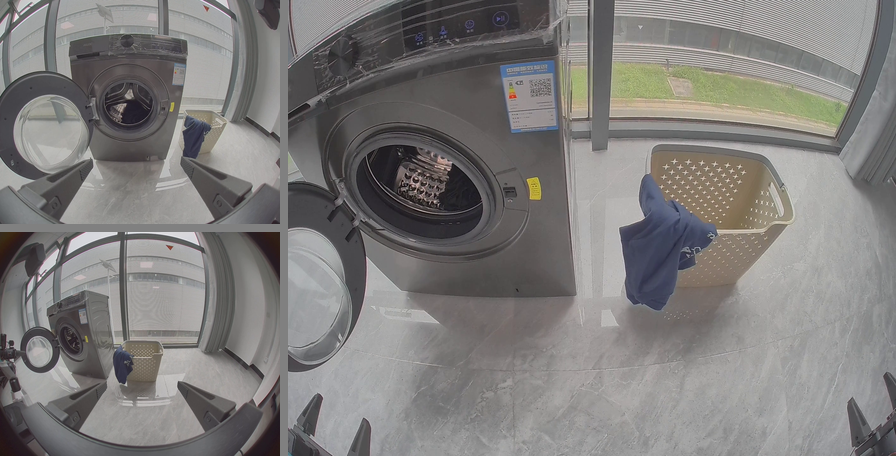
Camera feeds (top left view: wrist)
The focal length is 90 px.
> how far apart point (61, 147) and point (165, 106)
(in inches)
21.3
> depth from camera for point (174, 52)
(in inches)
14.7
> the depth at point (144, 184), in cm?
52.5
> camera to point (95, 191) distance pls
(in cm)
44.1
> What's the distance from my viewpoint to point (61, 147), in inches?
11.9
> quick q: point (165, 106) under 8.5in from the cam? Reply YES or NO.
NO
